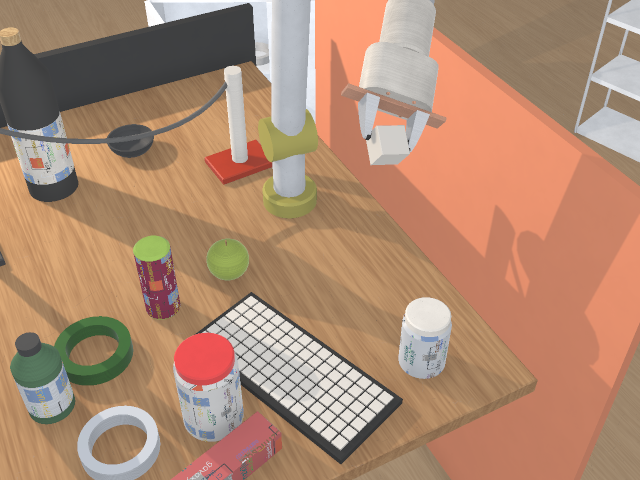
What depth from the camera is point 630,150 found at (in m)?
2.935

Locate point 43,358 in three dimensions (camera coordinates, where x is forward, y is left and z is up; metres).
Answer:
(1.025, 0.356, -0.152)

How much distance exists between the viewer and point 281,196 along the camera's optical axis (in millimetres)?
1383

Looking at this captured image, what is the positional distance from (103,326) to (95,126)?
1.830 feet

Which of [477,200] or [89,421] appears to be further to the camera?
[477,200]

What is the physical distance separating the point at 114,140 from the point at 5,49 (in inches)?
8.47

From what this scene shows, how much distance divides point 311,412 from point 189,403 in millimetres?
173

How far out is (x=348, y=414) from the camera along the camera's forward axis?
3.537 feet

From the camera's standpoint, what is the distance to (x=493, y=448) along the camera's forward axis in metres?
1.715

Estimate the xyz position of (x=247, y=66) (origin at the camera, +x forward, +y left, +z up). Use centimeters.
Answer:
(176.3, 16.0, 38.4)

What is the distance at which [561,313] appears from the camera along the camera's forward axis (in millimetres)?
1332

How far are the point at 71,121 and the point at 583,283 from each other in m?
1.030

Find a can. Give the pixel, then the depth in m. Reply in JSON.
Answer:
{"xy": [157, 277], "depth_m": 1.157}

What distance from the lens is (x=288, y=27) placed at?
1132 mm

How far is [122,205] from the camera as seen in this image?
4.656 feet

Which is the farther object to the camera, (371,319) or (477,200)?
(477,200)

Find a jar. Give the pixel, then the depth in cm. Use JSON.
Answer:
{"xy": [425, 338], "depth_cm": 108.0}

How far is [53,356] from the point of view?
103.9 cm

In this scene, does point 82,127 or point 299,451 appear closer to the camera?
point 299,451
